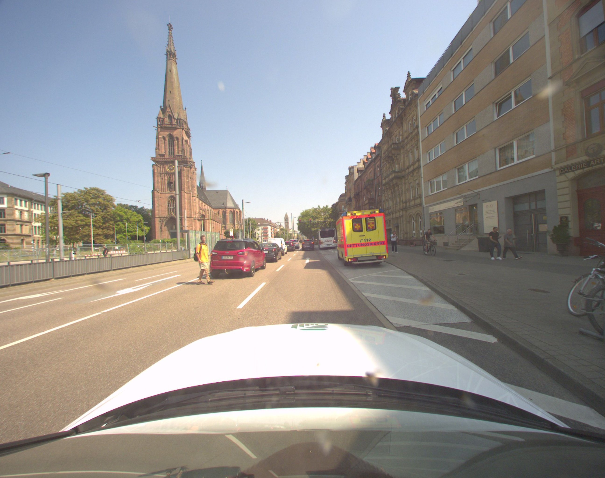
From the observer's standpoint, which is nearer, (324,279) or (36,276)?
(324,279)

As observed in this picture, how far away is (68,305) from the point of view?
5.80 metres

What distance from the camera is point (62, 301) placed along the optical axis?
21.1 ft

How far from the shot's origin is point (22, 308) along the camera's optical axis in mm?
5787

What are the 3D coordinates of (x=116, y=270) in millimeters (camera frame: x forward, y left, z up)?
(13199, 11117, -1888)

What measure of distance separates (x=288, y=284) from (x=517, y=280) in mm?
6543

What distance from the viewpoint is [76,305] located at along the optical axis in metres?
5.79

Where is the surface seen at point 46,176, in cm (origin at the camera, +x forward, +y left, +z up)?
(993, 1141, 267)

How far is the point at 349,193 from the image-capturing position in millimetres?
69201

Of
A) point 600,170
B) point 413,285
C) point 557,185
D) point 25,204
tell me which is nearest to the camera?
point 413,285

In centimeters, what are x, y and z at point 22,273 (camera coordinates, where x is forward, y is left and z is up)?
(884, 1111, -139)

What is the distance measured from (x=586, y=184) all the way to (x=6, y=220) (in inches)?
4744

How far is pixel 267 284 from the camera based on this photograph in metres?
7.58

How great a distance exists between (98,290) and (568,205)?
20825 millimetres

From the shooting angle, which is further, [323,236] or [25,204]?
[25,204]

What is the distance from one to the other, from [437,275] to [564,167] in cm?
1073

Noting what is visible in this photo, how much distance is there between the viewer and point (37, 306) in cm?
595

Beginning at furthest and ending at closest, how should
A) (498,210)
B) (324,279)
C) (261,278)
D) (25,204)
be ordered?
(25,204) > (498,210) > (261,278) > (324,279)

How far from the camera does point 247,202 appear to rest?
39885 millimetres

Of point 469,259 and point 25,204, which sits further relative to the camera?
point 25,204

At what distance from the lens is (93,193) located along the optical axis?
6426 centimetres

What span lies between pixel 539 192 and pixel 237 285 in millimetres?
17535

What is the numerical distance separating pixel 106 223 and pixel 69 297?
254 feet
